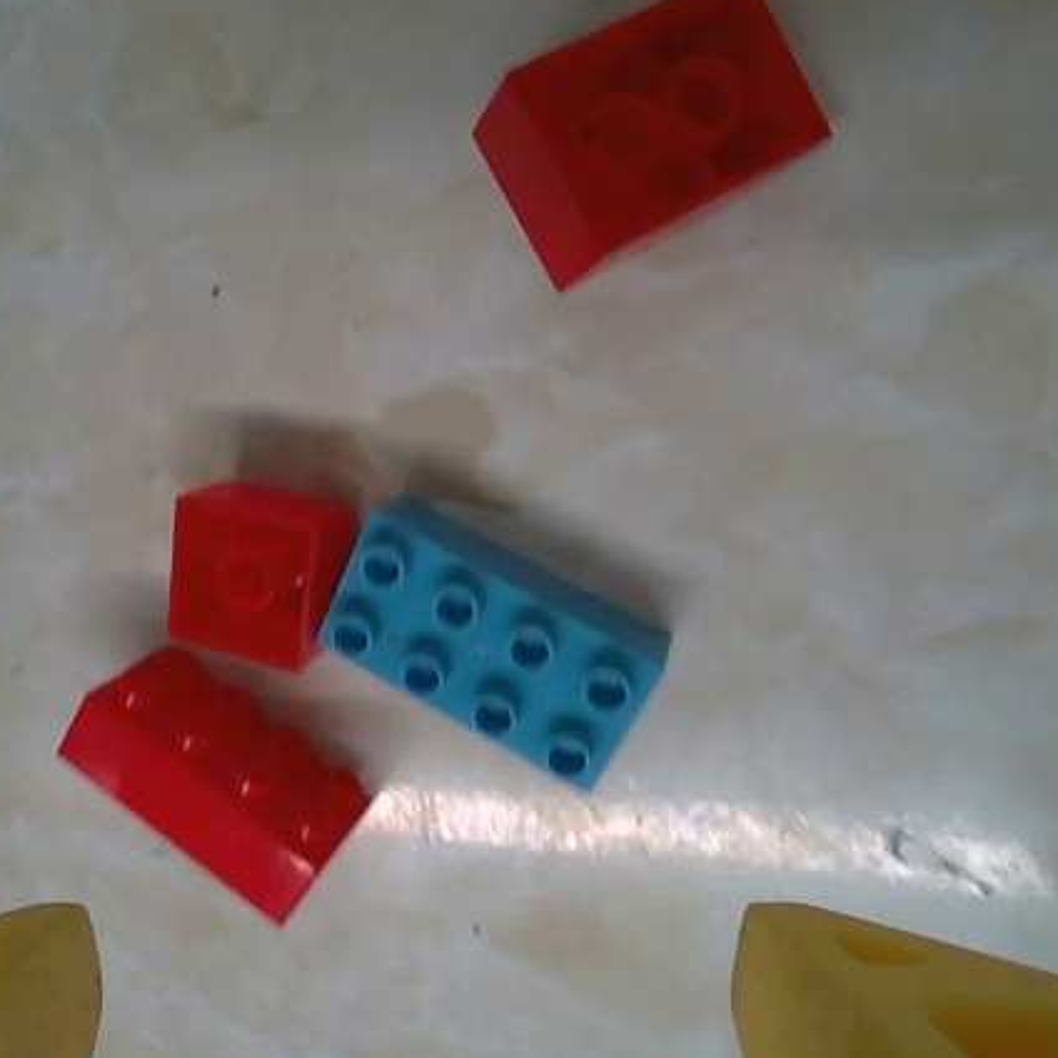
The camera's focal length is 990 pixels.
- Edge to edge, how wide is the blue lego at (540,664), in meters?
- Just about 0.035 meters.
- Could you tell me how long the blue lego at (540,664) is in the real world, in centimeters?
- close to 6.1 centimeters
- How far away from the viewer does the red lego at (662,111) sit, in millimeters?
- 156 millimeters.
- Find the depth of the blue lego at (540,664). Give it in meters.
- It's 0.185 meters away.
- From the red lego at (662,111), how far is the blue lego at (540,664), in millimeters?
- Straight line: 97 millimeters.
